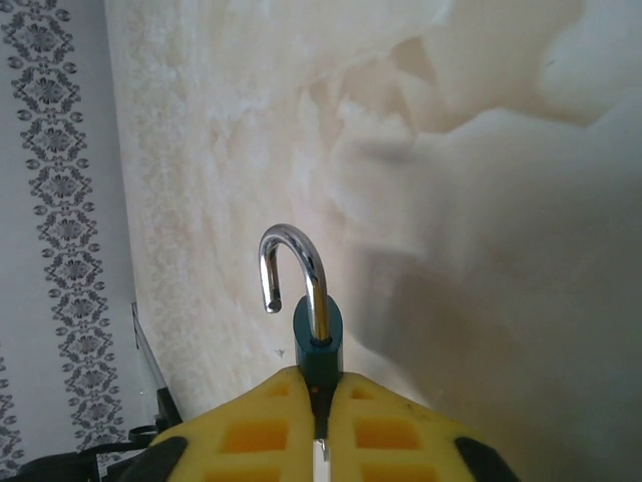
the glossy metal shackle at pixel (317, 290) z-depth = 8.3 cm
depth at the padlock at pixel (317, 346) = 8.6 cm
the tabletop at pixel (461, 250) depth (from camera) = 8.0 cm
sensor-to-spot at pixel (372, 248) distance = 10.3 cm
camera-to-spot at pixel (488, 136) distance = 7.2 cm
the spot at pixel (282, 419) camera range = 7.1 cm
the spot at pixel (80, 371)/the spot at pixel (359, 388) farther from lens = the spot at pixel (80, 371)
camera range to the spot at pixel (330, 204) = 11.7 cm
